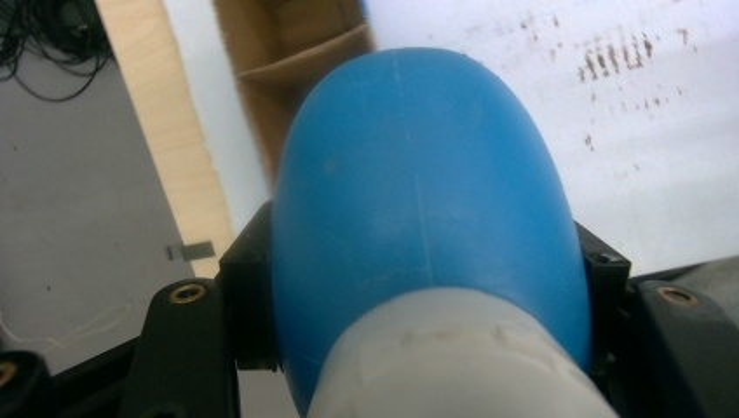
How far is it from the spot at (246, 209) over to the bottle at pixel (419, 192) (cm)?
42.5cm
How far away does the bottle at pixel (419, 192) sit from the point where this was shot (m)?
0.070m
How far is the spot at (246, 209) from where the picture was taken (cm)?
46.3cm
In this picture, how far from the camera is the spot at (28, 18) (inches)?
44.0in
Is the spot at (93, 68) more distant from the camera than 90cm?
yes
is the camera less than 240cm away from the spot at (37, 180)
yes
